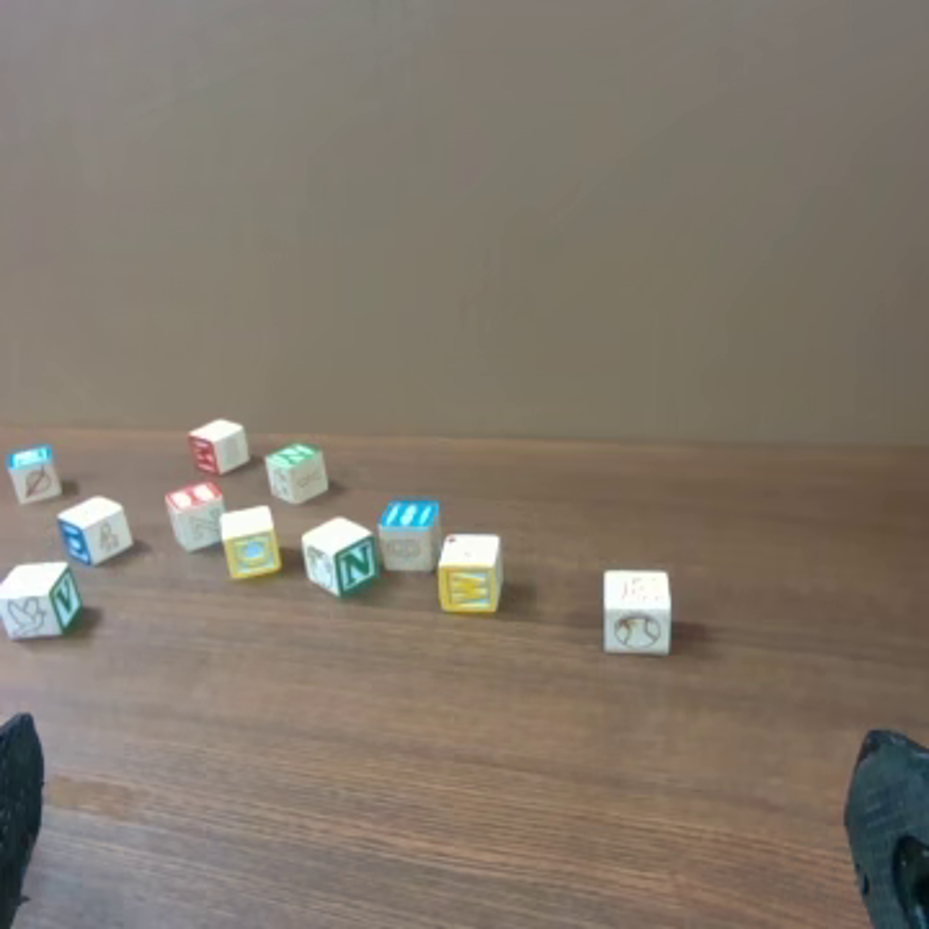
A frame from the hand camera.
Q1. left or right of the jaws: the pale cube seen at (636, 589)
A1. Right, as far as I can tell.

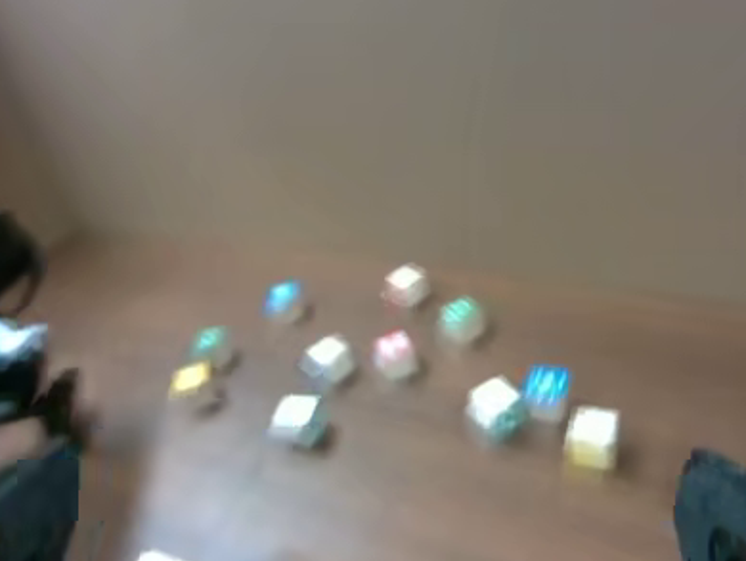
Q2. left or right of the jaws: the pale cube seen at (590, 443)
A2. Right, as far as I can tell.

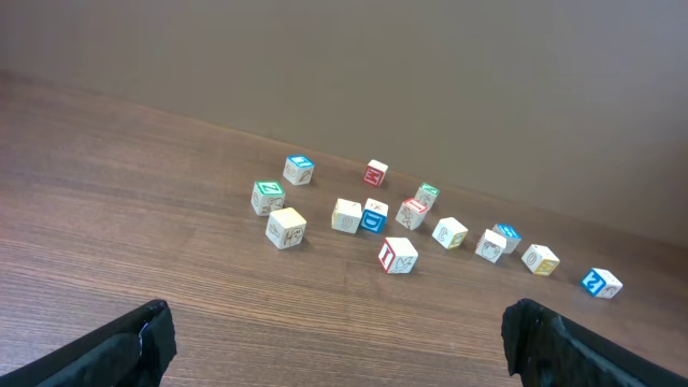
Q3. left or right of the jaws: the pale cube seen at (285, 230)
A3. Left, as far as I can tell.

